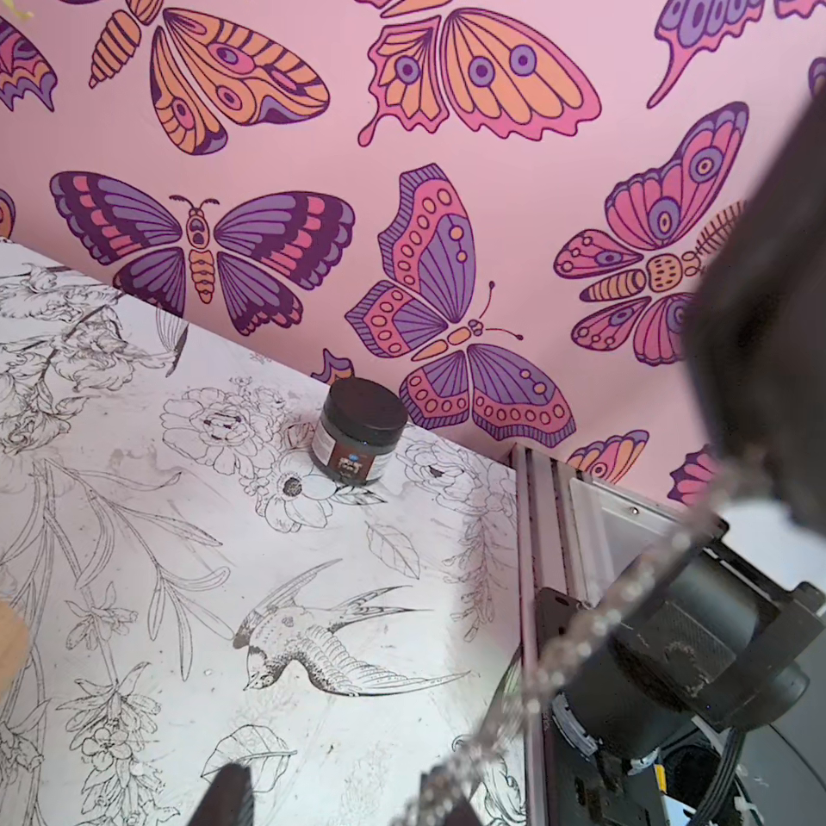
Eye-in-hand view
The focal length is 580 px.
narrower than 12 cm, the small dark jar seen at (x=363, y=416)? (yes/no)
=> yes
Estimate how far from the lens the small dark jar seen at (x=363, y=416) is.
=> 46.7 cm
